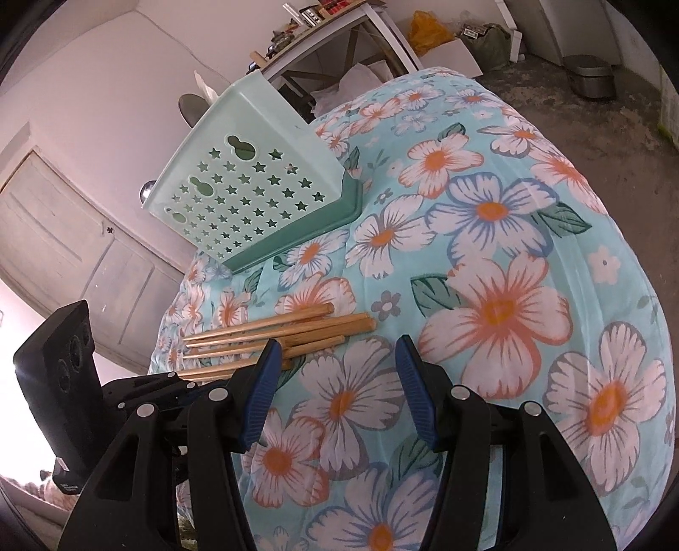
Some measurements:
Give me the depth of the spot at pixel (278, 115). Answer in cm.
15.5 centimeters

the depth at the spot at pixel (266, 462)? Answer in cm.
12.5 centimeters

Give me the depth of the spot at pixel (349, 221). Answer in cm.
20.6 centimeters

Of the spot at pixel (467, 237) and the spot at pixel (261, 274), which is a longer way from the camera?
The spot at pixel (261, 274)

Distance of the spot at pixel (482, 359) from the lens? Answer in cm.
9.3 centimeters

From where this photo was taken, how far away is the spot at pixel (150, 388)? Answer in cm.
14.5 centimeters

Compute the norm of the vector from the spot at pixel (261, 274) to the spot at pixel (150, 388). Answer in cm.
15.0 centimeters

